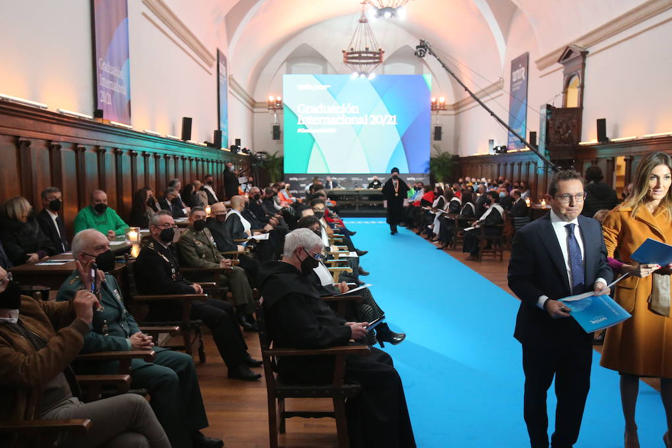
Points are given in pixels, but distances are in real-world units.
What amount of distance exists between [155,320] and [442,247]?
829 centimetres

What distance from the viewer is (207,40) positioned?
14.7 m

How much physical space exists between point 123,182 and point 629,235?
7.17m

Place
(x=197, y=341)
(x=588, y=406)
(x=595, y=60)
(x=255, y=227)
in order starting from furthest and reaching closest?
1. (x=595, y=60)
2. (x=255, y=227)
3. (x=197, y=341)
4. (x=588, y=406)

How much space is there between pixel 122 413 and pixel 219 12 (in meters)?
14.1

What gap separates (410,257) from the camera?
1040cm

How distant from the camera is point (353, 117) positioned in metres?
22.4

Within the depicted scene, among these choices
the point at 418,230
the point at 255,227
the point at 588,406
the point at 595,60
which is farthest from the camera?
the point at 418,230

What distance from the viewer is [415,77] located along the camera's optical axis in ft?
73.6

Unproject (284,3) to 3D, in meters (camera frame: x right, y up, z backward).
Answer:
(-1.60, 6.75, -18.77)

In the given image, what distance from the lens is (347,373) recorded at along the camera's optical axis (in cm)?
302

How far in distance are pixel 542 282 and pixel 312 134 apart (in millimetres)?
20094

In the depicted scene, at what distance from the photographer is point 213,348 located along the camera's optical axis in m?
5.04

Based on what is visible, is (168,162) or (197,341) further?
(168,162)

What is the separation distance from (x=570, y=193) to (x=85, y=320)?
6.85ft

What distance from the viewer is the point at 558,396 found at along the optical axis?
2.87 metres

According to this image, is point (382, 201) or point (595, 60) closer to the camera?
point (595, 60)

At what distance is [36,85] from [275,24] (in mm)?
15576

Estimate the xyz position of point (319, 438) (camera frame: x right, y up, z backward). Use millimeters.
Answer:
(-93, -1198, -3310)

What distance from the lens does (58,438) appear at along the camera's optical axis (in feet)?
6.56

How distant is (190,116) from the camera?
43.3 feet

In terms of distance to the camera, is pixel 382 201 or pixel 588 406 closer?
pixel 588 406

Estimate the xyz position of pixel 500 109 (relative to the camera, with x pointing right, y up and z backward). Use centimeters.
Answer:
(518, 360, -1922)
